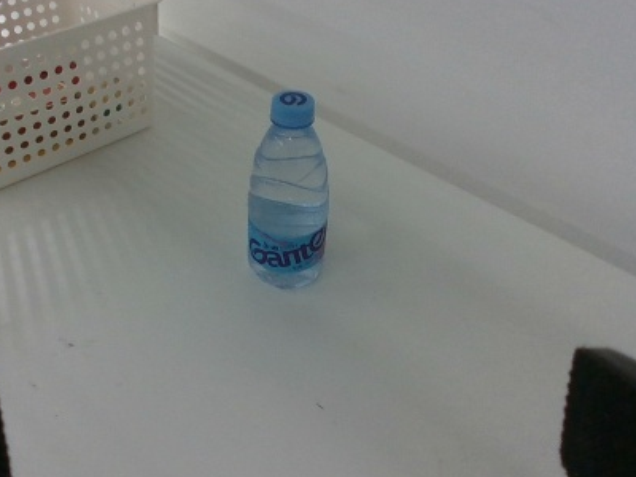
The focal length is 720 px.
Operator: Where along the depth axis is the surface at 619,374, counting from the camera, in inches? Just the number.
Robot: 4.2
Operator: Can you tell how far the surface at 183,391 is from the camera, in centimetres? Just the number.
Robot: 51.9
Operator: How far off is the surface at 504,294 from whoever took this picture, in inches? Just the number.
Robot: 25.1
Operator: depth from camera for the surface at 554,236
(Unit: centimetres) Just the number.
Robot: 69.9
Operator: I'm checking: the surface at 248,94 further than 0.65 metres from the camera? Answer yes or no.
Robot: Yes
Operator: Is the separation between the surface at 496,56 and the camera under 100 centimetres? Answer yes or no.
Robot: Yes
